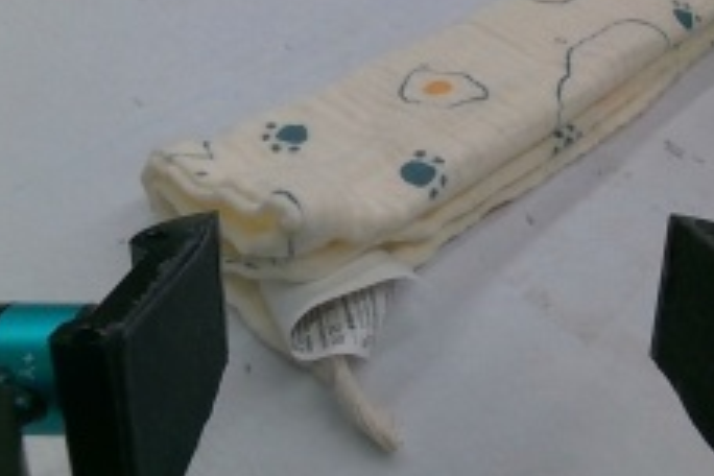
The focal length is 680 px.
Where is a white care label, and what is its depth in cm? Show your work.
Position in the image: (327, 311)
Edge pixels: (334, 273), (357, 354)
Apparent size = sqrt((357 - 334)**2 + (354 - 273)**2) = 84 px
Physical size ~ 2.1 cm
Distance = focal length * physical size / apparent size = 680 * 2.1 / 84 = 17.0 cm
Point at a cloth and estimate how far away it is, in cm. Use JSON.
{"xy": [377, 164], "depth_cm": 19.5}
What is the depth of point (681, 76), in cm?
29.1
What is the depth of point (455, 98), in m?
0.223
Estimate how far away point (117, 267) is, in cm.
20.1
